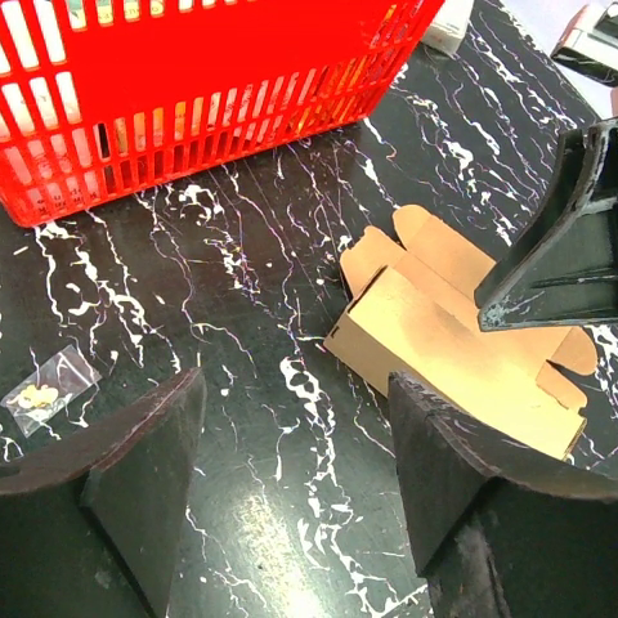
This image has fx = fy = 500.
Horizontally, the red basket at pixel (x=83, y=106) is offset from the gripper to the left.
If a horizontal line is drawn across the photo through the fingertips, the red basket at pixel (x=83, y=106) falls above it.
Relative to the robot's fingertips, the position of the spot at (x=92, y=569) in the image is lower.
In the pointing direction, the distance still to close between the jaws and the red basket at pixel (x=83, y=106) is 22.8 cm.
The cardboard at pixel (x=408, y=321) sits 21.9 cm from the gripper's fingertips.
